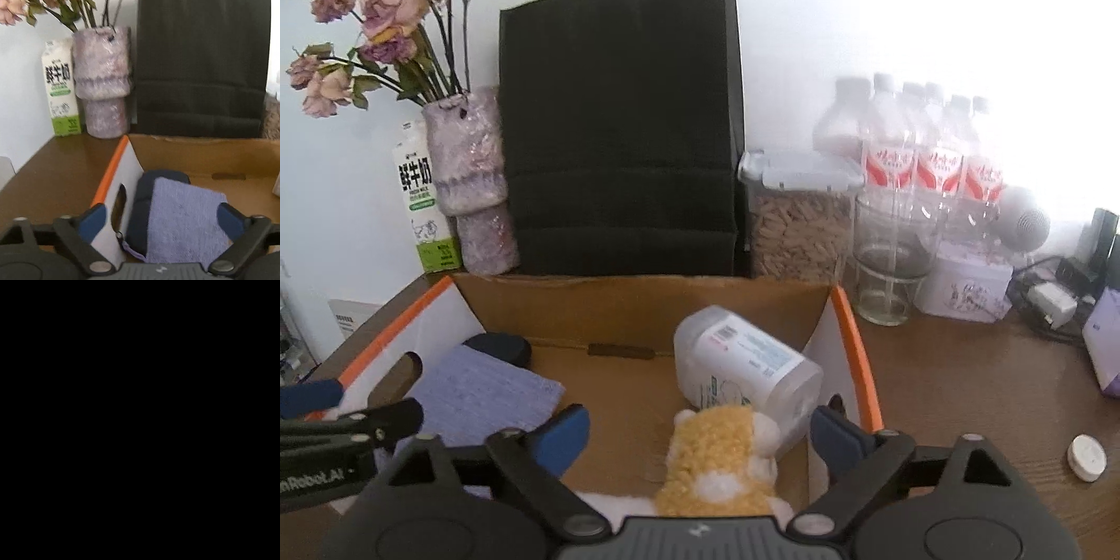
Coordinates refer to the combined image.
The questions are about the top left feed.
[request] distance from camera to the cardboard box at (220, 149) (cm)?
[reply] Approximately 29.6 centimeters
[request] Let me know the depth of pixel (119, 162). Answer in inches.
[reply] Approximately 10.1 inches
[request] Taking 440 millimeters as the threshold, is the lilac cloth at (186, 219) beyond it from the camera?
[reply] No
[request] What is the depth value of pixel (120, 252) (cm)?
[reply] Approximately 19.3 centimeters
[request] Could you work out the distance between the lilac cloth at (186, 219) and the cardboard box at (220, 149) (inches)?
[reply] Approximately 5.3 inches
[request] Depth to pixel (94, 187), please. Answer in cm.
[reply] Approximately 32.1 centimeters
